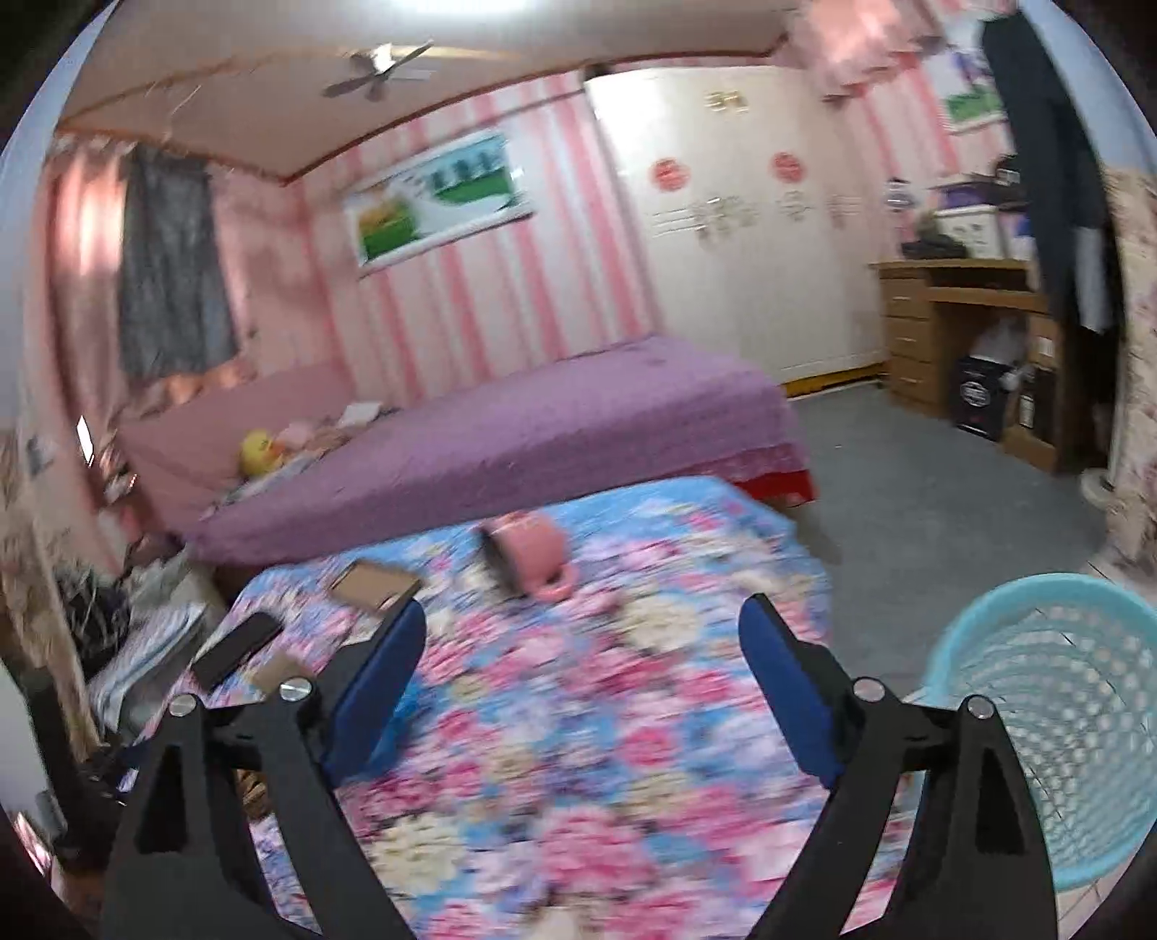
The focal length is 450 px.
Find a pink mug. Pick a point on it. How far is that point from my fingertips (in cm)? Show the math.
Where the fingertips would meet: at (583, 597), depth: about 12.9 cm
Pink mug: at (524, 547), depth: about 39.5 cm
Ahead = object depth - fingertip depth = 39.5 - 12.9 = 26.6 cm
Right of the fingertips: about -5.0 cm
Down from the fingertips: about 2.8 cm
Total distance = sqrt(ahead^2 + right^2 + down^2) = sqrt(26.6^2 + (-5.0)^2 + 2.8^2) = 27.2 cm
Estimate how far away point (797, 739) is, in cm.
7.0
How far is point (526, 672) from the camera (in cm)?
31.6
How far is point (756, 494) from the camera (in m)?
1.115
